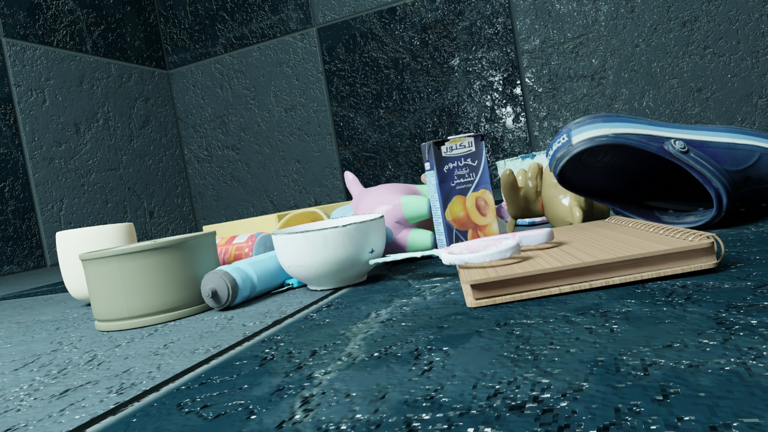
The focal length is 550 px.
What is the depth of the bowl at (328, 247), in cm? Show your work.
Endpoints: (277, 259), (385, 241)
Actual size ≈ 11.0 cm
Size in the image = √((385 - 277)² + (259 - 241)²) = 109 px
Distance from the camera = focal length × actual size / size in the image = 550 × 11.0 / 109 = 55.5 cm
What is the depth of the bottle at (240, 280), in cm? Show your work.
Endpoints: (202, 296), (281, 265)
Actual size ≈ 8.5 cm
Size in the image = √((281 - 202)² + (296 - 265)²) = 85 px
Distance from the camera = focal length × actual size / size in the image = 550 × 8.5 / 85 = 55.0 cm
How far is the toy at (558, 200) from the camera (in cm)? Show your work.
Endpoints: (507, 223), (610, 210)
Actual size ≈ 12.2 cm
Size in the image = √((610 - 507)² + (223 - 210)²) = 104 px
Distance from the camera = focal length × actual size / size in the image = 550 × 12.2 / 104 = 64.5 cm
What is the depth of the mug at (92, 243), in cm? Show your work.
Endpoints: (55, 242), (137, 242)
Actual size ≈ 11.2 cm
Size in the image = 137 - 55 = 82 px
Distance from the camera = focal length × actual size / size in the image = 550 × 11.2 / 82 = 75.1 cm
